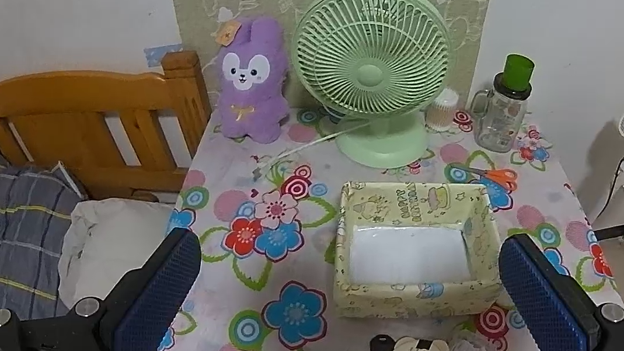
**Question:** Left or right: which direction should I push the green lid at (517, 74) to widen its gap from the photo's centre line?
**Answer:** Right.

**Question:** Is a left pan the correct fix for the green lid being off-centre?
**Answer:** No.

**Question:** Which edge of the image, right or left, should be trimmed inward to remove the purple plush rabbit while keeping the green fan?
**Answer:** Left.

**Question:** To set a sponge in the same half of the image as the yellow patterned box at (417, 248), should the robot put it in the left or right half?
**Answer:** Right.

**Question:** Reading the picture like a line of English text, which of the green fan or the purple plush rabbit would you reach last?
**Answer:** The green fan.

